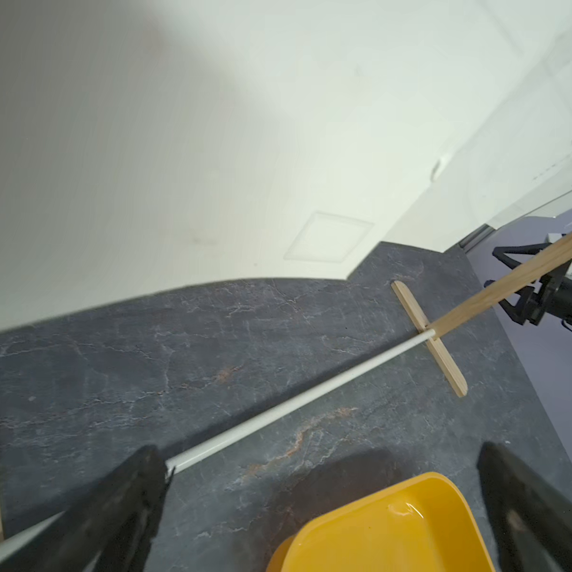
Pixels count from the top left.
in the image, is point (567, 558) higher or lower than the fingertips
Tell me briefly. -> Point (567, 558) is lower in the image.
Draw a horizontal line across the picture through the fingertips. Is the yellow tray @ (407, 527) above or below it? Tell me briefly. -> In the picture, the yellow tray @ (407, 527) is below the fingertips.
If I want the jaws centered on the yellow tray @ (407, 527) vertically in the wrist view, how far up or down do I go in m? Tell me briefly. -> Approximately 0.330 meters down.
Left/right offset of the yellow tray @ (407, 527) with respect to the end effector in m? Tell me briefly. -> 0.111 meters right to line up with the yellow tray @ (407, 527).
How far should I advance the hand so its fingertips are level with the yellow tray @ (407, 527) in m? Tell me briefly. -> 0.156 meters in the pointing direction.
